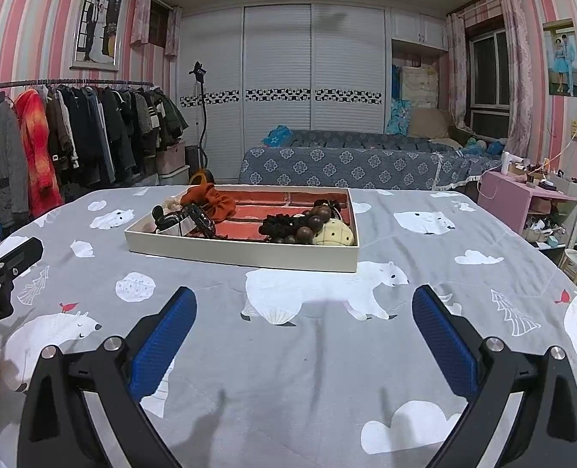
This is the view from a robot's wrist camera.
In this image, is point <105, 44> over 0.99 m away from the camera?

yes

Check whether the distance from the camera to point <445, 31> is below 6 m.

yes

Give me the direct distance from point <459, 84> to point <438, 79>. (Unit: meters) Roughly is fine. Number only.

0.6

How far would I have to move to get from point <105, 44> to point <433, 388> in a straight line? (Unit: meters) Roughly is fine. Number only.

3.1

Who is nearer to the camera, point <458, 368> or point <395, 416>?

point <458, 368>

